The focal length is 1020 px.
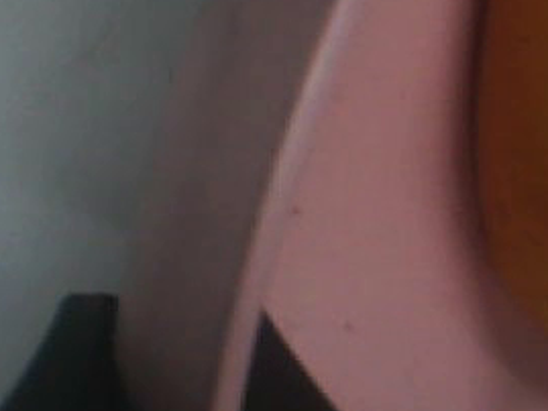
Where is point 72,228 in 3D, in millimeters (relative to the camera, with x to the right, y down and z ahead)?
(-51, 6, 254)

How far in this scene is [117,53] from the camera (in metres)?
0.248

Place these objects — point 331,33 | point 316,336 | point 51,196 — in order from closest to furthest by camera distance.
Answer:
1. point 331,33
2. point 316,336
3. point 51,196

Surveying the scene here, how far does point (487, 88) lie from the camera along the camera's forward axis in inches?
6.16

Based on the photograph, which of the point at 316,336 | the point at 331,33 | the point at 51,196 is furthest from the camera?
the point at 51,196

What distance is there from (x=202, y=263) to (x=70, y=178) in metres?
0.166

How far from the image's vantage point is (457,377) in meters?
0.166

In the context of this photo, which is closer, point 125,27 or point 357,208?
point 357,208

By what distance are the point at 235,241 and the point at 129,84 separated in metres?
0.174

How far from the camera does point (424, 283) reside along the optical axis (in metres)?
0.157

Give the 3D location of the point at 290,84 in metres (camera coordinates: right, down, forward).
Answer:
(0.001, -0.010, 0.086)

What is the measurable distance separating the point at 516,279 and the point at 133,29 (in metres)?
0.124

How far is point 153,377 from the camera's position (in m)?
0.093

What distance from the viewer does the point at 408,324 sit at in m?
0.156

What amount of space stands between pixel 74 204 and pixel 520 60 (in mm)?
134

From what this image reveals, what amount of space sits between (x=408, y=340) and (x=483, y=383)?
0.84 inches

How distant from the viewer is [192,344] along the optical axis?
8.9 cm

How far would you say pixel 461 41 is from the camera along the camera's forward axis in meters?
0.152

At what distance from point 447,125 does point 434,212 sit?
0.52 inches

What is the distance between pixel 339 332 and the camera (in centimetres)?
14.4

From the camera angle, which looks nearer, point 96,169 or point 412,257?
point 412,257

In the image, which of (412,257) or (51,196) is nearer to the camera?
(412,257)

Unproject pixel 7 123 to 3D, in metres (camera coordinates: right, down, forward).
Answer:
(-0.062, -0.019, 0.230)
